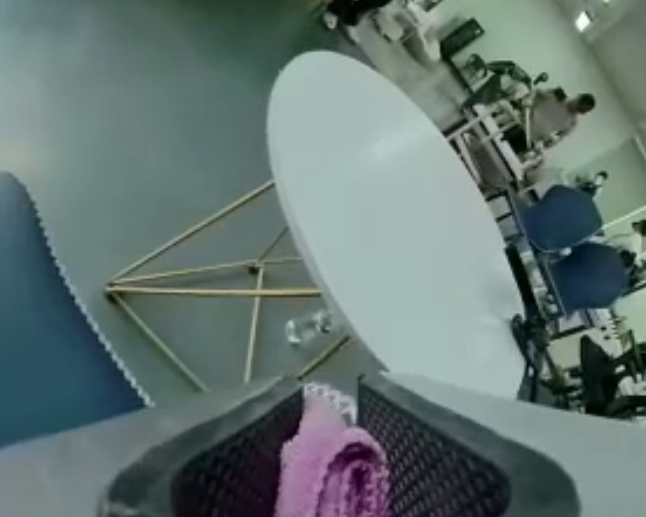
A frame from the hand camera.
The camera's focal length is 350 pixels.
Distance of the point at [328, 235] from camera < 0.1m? no
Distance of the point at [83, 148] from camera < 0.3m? no
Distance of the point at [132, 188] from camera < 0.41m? no
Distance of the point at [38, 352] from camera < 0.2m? no
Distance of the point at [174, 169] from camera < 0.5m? no
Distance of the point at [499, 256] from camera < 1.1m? yes
